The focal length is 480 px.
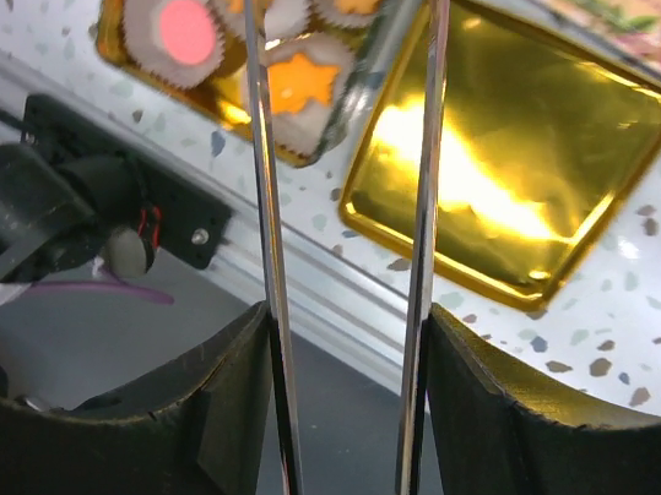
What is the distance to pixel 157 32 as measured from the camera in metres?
0.346

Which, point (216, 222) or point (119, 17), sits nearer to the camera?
point (119, 17)

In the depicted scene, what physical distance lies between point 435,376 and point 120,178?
340 mm

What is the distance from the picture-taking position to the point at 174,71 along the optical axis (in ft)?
1.151

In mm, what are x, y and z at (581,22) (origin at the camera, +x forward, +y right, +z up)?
(268, 143, 128)

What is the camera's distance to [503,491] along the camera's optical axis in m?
0.070

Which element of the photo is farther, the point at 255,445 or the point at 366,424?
the point at 366,424

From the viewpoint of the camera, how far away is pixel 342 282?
1.331 ft

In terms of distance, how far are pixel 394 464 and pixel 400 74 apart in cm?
36.1

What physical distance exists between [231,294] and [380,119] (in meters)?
0.210

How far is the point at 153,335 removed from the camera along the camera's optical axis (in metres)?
0.494

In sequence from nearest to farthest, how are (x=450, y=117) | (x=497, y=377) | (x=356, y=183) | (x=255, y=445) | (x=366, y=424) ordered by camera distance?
(x=497, y=377), (x=255, y=445), (x=450, y=117), (x=356, y=183), (x=366, y=424)

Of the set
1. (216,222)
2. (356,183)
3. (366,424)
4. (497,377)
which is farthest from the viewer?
(366,424)

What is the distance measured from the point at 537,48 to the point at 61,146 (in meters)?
0.381

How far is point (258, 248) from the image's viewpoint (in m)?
0.419

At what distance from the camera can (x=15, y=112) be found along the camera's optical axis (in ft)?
1.433

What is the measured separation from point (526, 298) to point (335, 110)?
0.201 meters

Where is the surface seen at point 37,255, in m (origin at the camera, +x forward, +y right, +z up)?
(0.306, -0.182, -0.005)

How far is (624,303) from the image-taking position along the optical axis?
1.120 ft

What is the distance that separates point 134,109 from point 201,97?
87 millimetres

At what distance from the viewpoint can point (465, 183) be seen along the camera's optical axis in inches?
13.48

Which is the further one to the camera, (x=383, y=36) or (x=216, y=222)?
(x=216, y=222)

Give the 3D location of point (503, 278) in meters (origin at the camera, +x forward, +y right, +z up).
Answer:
(0.362, 0.132, -0.024)
